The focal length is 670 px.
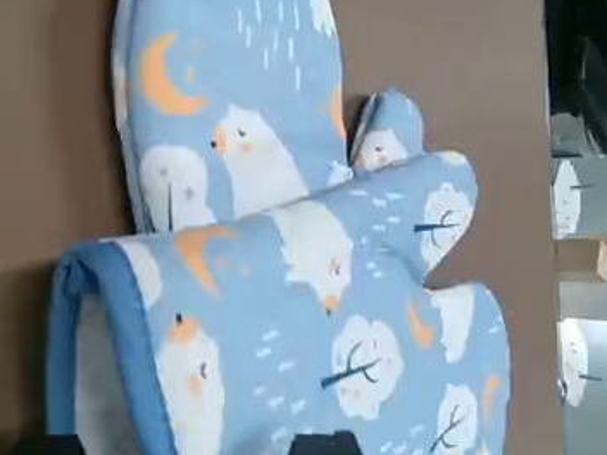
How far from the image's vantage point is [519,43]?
17.80 inches

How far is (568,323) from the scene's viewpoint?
2244 mm

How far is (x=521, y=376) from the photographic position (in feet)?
1.44

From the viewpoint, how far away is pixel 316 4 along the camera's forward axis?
10.11 inches

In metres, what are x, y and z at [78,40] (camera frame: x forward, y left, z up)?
(0.197, 0.068, 0.057)

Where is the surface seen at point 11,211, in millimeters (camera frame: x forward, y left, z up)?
(178, 81, 5)

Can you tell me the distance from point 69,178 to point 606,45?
1.26 m

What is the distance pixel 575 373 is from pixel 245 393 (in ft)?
7.72

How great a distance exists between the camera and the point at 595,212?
288.9 cm

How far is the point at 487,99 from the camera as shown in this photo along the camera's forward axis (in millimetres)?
412

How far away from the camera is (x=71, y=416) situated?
0.551ft

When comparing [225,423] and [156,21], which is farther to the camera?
[156,21]

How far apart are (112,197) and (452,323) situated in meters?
0.17

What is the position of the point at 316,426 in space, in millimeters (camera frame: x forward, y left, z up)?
(209, -4, -63)

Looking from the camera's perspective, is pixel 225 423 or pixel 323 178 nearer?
pixel 225 423

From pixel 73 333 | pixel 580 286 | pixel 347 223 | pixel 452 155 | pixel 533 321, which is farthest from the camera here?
pixel 580 286

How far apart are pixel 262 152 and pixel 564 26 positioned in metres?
1.23

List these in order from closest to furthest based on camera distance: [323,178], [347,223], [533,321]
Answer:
[347,223], [323,178], [533,321]

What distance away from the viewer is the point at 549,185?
48.2 cm

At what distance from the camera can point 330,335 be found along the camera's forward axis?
219 millimetres

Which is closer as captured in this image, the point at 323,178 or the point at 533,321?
the point at 323,178

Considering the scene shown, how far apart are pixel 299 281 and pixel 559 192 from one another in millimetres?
2231

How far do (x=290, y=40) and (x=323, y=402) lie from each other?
127 millimetres
